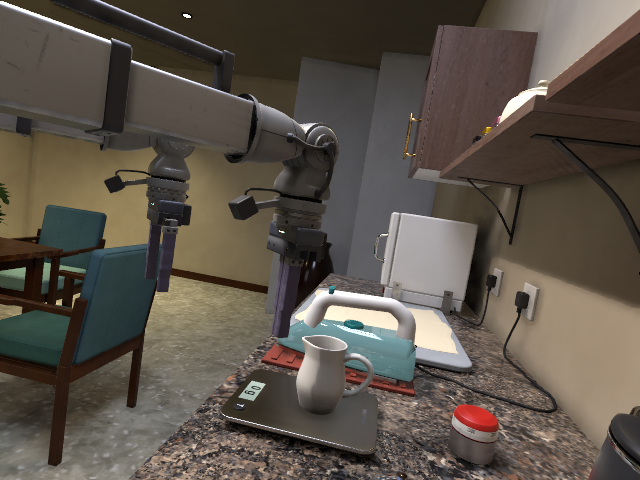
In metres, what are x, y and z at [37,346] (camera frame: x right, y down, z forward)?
(-1.182, 0.446, 1.647)

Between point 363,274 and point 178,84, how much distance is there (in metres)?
3.450

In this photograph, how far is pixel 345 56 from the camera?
3.839 meters

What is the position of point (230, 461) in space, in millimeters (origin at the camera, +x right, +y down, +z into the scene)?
(-108, 266, 473)

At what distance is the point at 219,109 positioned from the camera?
0.390 m

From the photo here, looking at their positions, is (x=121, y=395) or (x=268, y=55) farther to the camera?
(x=268, y=55)

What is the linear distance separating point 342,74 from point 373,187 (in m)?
1.294

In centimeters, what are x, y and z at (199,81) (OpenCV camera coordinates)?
(-155.3, -204.3, 507.1)

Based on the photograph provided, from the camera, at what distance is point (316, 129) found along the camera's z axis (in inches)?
18.64

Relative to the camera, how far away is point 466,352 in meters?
1.029

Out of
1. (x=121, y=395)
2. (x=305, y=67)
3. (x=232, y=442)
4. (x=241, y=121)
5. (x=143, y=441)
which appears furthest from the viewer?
(x=305, y=67)

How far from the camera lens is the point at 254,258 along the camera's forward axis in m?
5.090

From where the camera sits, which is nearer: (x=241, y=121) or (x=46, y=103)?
(x=46, y=103)

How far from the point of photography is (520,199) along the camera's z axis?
1.221m

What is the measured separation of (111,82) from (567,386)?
2.930ft

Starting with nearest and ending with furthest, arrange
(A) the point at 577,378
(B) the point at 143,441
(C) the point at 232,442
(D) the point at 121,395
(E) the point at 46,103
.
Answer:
(E) the point at 46,103 → (C) the point at 232,442 → (A) the point at 577,378 → (B) the point at 143,441 → (D) the point at 121,395

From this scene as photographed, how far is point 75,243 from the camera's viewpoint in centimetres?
302.0

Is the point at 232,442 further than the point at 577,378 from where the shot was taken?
No

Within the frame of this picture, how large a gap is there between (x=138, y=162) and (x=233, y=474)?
5522mm

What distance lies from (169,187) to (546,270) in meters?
0.867

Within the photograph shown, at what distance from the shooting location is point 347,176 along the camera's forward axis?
414.3 cm

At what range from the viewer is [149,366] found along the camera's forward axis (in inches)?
103.20

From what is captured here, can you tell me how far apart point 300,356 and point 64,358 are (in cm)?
128.2
